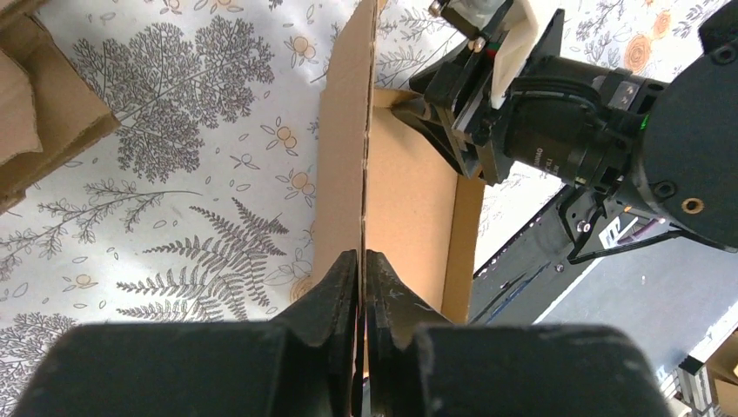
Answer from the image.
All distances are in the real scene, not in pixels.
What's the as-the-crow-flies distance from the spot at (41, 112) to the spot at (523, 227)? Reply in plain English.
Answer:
About 39.3 cm.
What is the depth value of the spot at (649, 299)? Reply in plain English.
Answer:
Roughly 54.8 cm.
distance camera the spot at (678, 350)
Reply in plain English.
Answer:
Around 64.4 cm.
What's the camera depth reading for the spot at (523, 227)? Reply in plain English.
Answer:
That's 39.7 cm.
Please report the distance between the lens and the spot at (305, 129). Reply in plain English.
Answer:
27.2 cm from the camera.
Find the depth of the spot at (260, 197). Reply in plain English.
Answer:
27.4 cm from the camera.
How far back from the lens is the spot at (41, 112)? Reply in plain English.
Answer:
17.6 cm.
